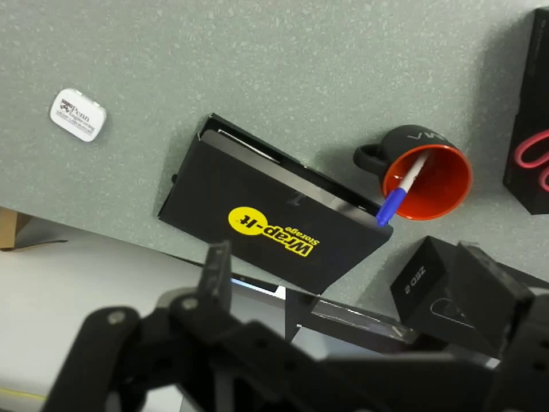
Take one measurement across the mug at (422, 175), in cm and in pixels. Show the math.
Actual size ~ 11.0 cm
Endpoints: (387, 133), (451, 210)
Apparent size = sqrt((451 - 387)**2 + (210 - 133)**2) = 100 px
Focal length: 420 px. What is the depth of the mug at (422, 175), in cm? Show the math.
Depth = focal length * actual size / apparent size = 420 * 11.0 / 100 = 46.2 cm
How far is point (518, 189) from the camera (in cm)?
48.7
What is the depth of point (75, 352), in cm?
9.5
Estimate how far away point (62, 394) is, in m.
0.083
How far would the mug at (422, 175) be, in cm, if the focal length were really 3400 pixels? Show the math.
Depth = focal length * actual size / apparent size = 3400 * 11.0 / 100 = 374.0 cm
